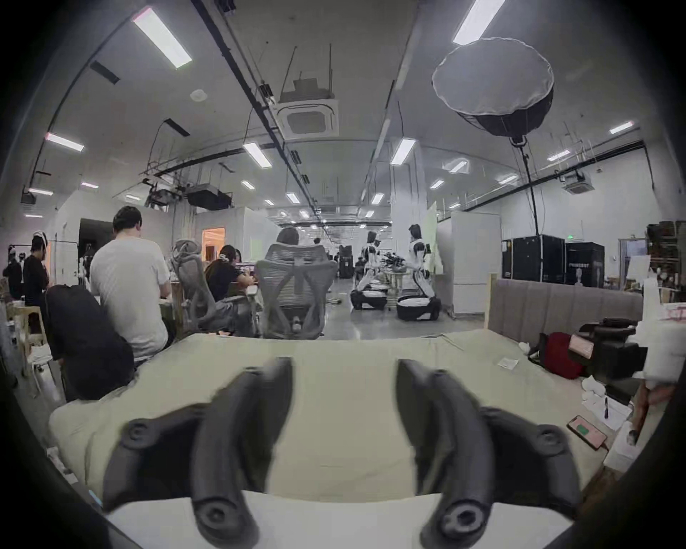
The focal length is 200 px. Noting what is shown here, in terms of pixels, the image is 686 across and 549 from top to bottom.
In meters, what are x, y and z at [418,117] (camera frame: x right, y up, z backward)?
(2.084, 4.357, -4.285)

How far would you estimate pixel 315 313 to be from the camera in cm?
135.7

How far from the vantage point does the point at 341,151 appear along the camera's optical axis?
6181 mm

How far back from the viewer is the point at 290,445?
0.375 meters

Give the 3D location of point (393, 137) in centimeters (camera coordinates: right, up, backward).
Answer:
(157.7, 436.8, -540.7)

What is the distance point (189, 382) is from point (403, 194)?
21.378ft

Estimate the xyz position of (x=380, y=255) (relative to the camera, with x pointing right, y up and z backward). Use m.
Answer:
(0.726, 0.381, -3.929)

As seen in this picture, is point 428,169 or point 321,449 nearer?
point 321,449

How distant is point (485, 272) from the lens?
9.520 ft

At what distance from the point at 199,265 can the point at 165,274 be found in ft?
1.707

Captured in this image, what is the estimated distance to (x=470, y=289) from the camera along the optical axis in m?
2.968

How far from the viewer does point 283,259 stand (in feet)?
3.721

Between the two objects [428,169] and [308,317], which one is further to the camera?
[428,169]

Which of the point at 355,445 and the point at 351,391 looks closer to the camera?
the point at 355,445

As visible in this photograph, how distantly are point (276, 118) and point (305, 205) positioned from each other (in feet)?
18.049

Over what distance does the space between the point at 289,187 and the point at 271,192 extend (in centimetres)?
78.4

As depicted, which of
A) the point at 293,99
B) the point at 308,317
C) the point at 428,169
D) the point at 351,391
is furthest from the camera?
the point at 428,169

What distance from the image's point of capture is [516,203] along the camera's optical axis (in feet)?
16.892

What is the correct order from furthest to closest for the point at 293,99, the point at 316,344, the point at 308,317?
1. the point at 293,99
2. the point at 308,317
3. the point at 316,344

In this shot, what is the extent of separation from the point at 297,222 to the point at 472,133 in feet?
23.581

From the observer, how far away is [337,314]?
3635mm

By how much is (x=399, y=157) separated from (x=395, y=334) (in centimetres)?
394.4

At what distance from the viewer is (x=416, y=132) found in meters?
5.002
